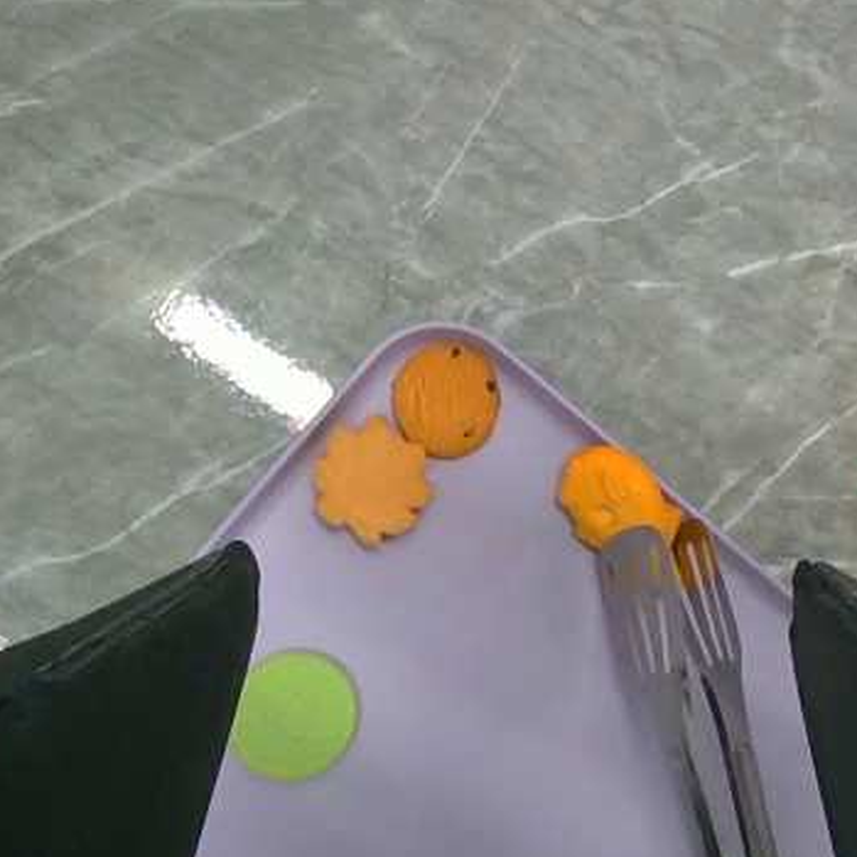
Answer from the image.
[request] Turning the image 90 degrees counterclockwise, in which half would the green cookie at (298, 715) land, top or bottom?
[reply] bottom
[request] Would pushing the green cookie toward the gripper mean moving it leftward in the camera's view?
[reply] no
